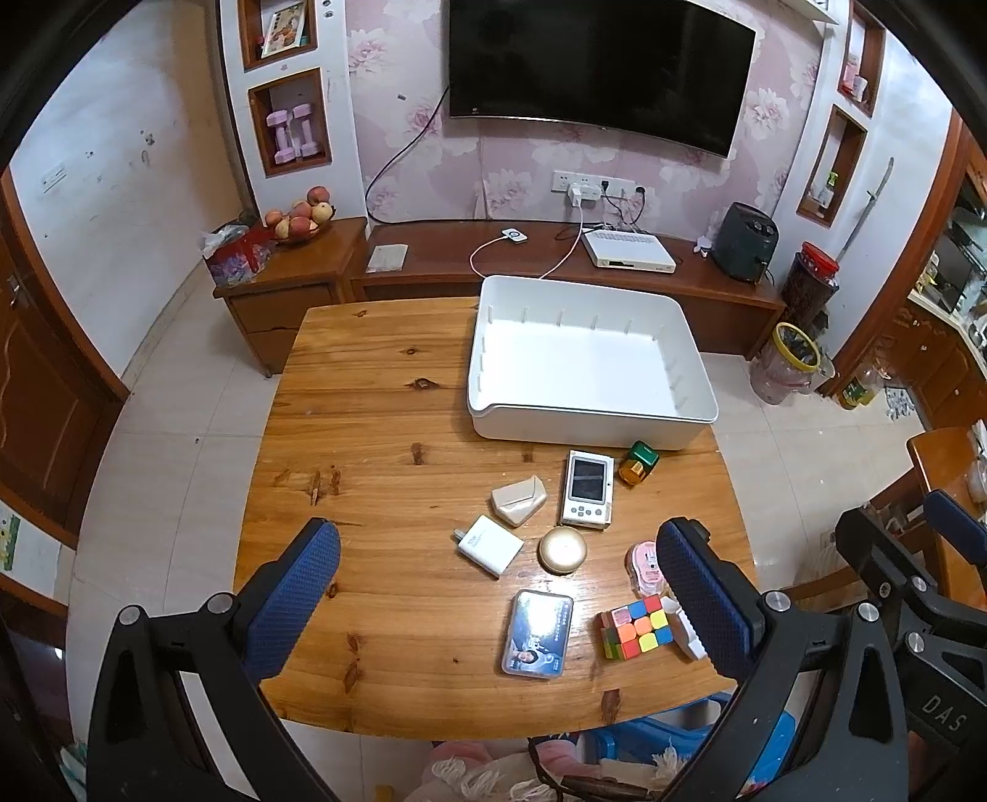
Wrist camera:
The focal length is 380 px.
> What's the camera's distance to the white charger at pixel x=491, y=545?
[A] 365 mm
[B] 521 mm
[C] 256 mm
A
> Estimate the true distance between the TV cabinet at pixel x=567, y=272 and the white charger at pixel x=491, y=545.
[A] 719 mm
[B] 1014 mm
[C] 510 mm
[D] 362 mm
B
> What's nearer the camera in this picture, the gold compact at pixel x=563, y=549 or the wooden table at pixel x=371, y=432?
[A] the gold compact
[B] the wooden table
A
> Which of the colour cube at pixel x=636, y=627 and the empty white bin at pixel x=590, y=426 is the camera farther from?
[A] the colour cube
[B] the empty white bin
B
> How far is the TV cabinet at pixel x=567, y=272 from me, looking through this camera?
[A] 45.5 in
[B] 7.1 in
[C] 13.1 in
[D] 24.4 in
A
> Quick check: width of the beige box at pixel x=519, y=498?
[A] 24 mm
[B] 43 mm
B
